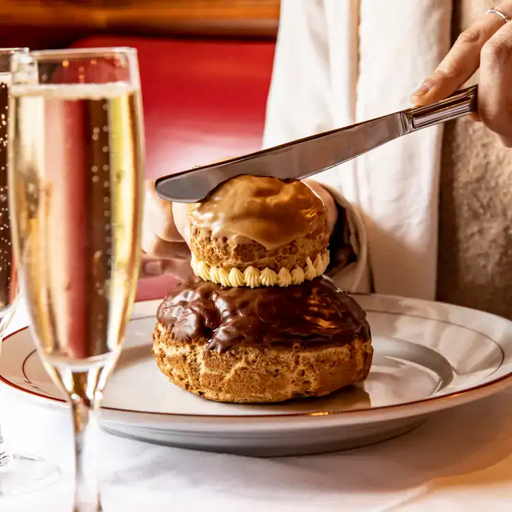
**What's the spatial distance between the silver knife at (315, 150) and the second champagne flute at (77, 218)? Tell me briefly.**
roughly 20.5 cm

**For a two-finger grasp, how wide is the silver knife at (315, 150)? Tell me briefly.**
1.8 cm, roughly.

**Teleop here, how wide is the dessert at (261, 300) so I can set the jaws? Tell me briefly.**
I'd put it at 11.6 cm.

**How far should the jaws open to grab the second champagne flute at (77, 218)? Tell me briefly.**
It's about 4.7 cm across.

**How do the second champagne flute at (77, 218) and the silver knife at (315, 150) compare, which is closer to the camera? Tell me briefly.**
That would be the second champagne flute.

